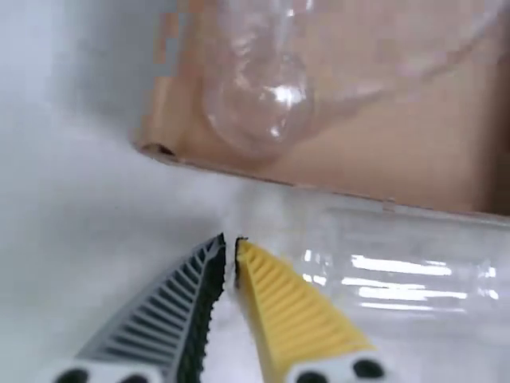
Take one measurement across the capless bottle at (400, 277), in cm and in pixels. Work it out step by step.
Real span ≈ 5.1 cm
Edges: (397, 332), (405, 214)
Span in pixels = √((405 - 397)² + (332 - 214)²) = 118 px
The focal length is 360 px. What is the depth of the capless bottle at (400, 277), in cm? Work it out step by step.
Depth = focal length · real span / span in pixels = 360 · 5.1 / 118 = 15.6 cm
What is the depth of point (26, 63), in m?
0.139
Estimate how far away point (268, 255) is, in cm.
12.2
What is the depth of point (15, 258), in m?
0.135
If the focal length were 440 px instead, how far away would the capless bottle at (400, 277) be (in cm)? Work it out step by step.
Depth = focal length · real span / span in pixels = 440 · 5.1 / 118 = 19.0 cm
